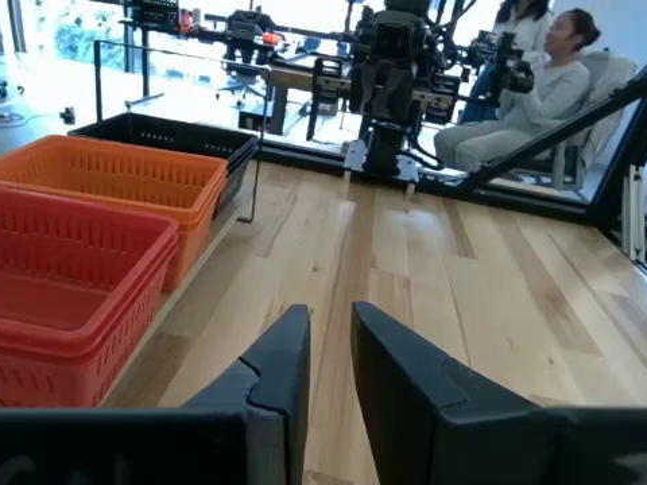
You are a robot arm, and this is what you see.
Depth aside, aligning with the black basket @ (x=132, y=128) needs a move of 0.182 m to the left and 0.014 m up.
The along-axis distance from the fingertips to the orange basket @ (x=166, y=182) works out to 0.269 m.
The along-axis distance from the fingertips to the red basket @ (x=51, y=262) works out to 0.170 m.
The camera depth at the black basket @ (x=132, y=128) is 0.478 m.
Relative to my fingers, the orange basket @ (x=166, y=182) is on my left.
